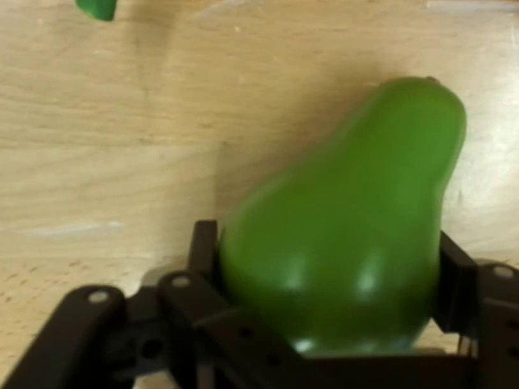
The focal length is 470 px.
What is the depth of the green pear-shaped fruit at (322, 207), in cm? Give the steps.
Physical size: about 5.4 cm
Edges: (251, 195), (440, 229)
Apparent size = sqrt((440 - 251)^2 + (229 - 195)^2) = 192 px
Depth = focal length * physical size / apparent size = 470 * 5.4 / 192 = 13.2 cm
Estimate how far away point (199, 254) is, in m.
0.134
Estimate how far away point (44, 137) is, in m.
0.165
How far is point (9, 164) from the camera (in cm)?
16.9
